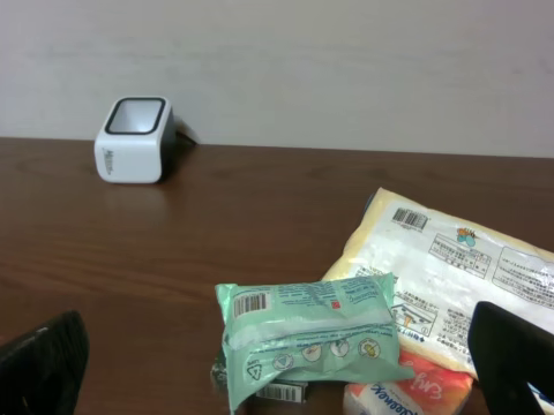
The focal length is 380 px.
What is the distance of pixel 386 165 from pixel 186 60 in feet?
1.118

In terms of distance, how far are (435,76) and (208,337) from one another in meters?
0.489

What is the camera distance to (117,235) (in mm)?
410

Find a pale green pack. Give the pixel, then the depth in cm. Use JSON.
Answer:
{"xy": [308, 336], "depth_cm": 22.9}

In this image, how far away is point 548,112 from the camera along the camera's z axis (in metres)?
0.574

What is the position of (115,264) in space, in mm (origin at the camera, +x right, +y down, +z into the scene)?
(-161, 57, 371)

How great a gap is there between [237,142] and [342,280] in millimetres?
406

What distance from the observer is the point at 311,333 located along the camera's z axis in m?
0.230

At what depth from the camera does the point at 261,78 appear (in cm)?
56.9

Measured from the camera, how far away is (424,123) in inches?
23.32

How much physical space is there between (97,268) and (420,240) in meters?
0.299

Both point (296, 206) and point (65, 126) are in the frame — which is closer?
point (296, 206)

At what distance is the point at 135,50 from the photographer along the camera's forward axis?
556 millimetres

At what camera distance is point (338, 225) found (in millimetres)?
430

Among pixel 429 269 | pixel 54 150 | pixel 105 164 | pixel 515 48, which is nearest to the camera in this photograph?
pixel 429 269

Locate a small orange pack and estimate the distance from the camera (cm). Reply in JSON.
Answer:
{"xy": [411, 390], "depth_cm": 23.4}

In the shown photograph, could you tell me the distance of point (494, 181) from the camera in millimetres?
530

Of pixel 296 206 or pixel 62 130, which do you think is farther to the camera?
pixel 62 130

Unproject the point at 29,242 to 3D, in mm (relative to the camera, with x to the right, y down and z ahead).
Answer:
(-268, 38, 399)
